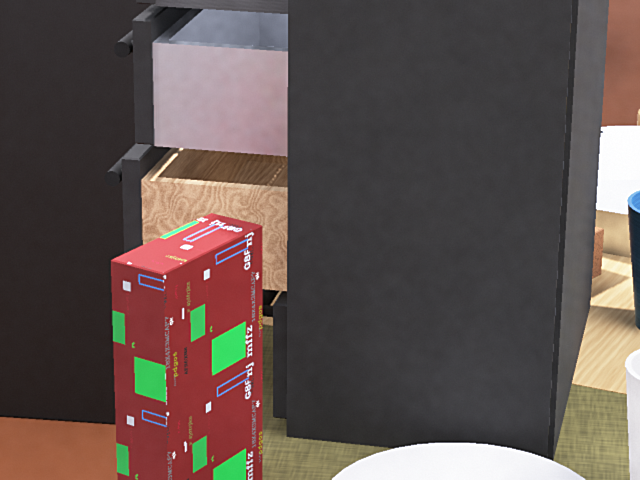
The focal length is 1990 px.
Question: What distance is the spot at pixel (351, 264) from the camera at?
Answer: 1.2 m

Question: Report the depth value at the spot at pixel (518, 75).
Answer: 1.2 m

Question: Need the closer of the spot at pixel (623, 237) and the spot at pixel (99, 380) to the camera.
Answer: The spot at pixel (623, 237)

Question: If I'm looking through this camera, how far away is the spot at pixel (379, 37)?
Answer: 1.2 m

Question: How far is the spot at pixel (537, 203) from where the picture was taken?
Answer: 1.2 m

Question: How far does the spot at pixel (482, 460) lie from the point of view of this shot?
Answer: 1.2 m

